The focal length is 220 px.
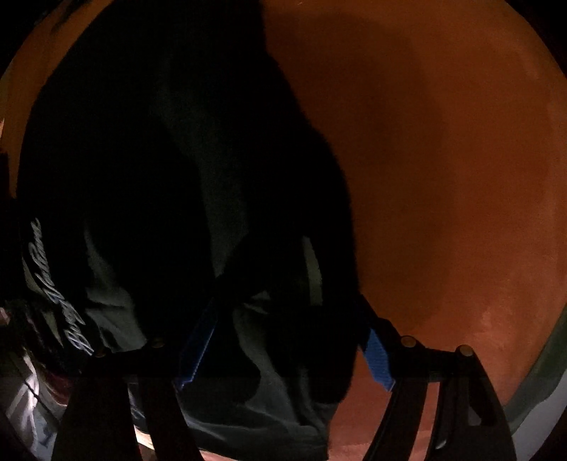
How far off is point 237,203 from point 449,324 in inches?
6.43

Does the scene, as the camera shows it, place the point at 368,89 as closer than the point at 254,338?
Yes

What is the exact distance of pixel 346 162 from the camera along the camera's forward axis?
100 mm

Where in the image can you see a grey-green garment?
(546, 354)

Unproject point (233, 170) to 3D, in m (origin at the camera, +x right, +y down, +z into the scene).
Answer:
(-0.025, -0.034, 0.104)

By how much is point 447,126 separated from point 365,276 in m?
0.10

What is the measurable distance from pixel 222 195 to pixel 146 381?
92 millimetres

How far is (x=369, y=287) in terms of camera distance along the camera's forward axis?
0.378 feet

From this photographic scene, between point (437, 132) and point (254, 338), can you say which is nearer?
point (437, 132)

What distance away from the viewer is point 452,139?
0.282 ft

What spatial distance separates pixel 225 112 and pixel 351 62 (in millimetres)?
73

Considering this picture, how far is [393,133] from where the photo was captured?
0.09 m

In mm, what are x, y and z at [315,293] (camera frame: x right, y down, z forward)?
(17, 30, 119)

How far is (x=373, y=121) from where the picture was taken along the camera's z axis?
92 mm

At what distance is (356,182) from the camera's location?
10.2cm

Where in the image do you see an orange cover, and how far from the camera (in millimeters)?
(442,177), 93 millimeters

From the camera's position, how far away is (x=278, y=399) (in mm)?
142

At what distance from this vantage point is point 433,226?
0.10 m
